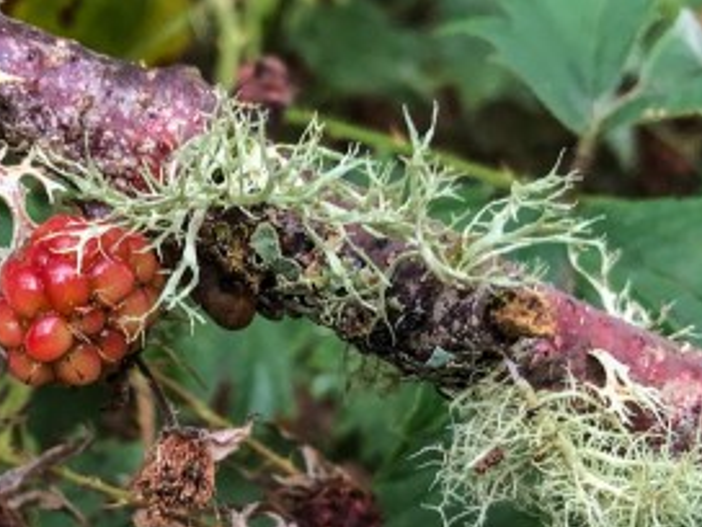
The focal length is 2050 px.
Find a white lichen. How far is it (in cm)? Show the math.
Location: (334, 213)
Endpoints: (55, 166), (592, 238)
Size in the image = sqrt((592 - 55)^2 + (238 - 166)^2) = 542 px
Physical size: about 4.6 cm
Depth = focal length * physical size / size in the image = 2050 * 4.6 / 542 = 17.4 cm
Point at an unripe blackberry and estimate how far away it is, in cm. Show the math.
Location: (73, 300)
Endpoints: (9, 370), (138, 233)
Size in the image = sqrt((138 - 9)^2 + (370 - 233)^2) = 188 px
Physical size: about 1.6 cm
Depth = focal length * physical size / size in the image = 2050 * 1.6 / 188 = 17.4 cm
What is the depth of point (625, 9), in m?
0.251
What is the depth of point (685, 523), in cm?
17.6
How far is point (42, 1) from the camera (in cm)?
26.8
